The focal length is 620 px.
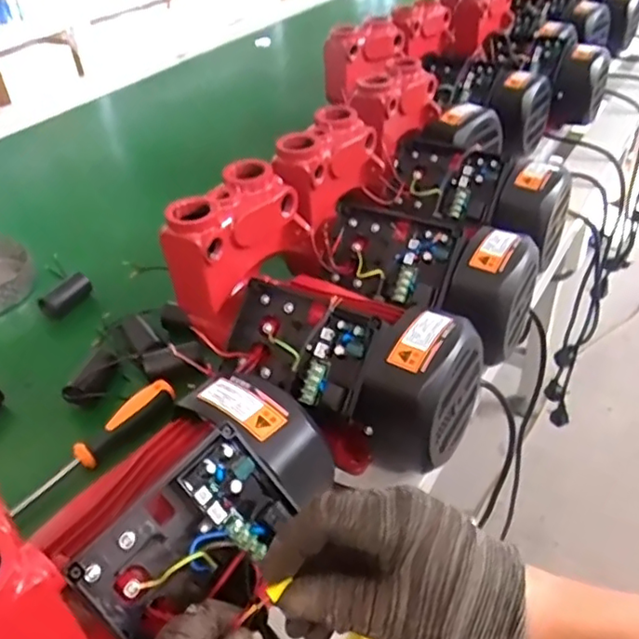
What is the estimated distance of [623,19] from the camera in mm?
1244

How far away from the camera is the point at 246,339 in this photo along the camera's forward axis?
0.532 m

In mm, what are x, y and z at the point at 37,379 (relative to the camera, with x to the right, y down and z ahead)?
(-344, 73, 750)

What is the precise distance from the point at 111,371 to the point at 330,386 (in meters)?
0.246

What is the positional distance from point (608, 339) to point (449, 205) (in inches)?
42.96

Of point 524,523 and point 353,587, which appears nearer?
point 353,587

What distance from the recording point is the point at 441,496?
1.335 m

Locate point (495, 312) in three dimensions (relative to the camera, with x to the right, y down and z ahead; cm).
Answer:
(15.8, -0.7, 55.4)

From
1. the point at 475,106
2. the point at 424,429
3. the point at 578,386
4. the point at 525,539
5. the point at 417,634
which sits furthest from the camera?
the point at 578,386

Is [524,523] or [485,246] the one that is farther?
[524,523]

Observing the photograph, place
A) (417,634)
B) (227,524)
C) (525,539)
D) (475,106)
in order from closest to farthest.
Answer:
(417,634) → (227,524) → (475,106) → (525,539)

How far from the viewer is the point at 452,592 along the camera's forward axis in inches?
11.90

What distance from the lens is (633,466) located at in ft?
4.384

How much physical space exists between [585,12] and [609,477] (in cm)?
94.0

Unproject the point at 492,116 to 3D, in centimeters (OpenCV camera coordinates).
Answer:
(22.7, -26.6, 81.0)

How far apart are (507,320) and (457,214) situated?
0.569 ft

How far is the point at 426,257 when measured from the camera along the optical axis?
0.557 m

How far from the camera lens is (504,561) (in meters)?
0.318

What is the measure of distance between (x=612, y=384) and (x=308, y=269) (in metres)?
1.105

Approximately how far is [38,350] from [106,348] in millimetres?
177

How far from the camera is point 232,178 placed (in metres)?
0.508

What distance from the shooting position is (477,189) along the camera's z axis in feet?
2.205

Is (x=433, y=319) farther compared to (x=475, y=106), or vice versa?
(x=475, y=106)
